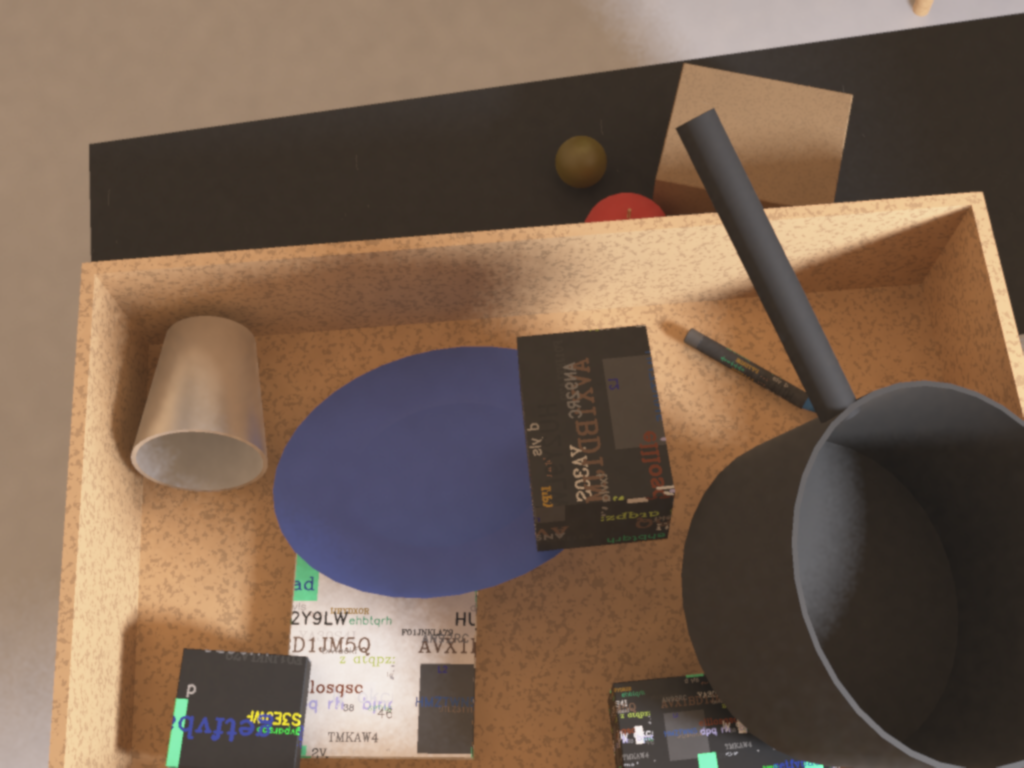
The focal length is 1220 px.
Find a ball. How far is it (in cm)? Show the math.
Location: (581, 161)
Edges: (555, 162), (606, 162)
Apparent size = 606 - 555 = 51 px
Actual size ≈ 3.9 cm
Depth = focal length * actual size / apparent size = 1220 * 3.9 / 51 = 93.3 cm
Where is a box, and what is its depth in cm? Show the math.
Location: (594, 438)
Edges: (585, 330), (608, 544)
Apparent size = sqrt((608 - 585)^2 + (544 - 330)^2) = 215 px
Actual size ≈ 13.1 cm
Depth = focal length * actual size / apparent size = 1220 * 13.1 / 215 = 74.3 cm
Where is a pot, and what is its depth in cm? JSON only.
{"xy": [865, 545], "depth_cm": 73.9}
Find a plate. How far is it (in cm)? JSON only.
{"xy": [414, 478], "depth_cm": 82.3}
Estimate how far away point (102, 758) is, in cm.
75.0
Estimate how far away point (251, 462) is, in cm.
86.0
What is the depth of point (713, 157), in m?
0.604
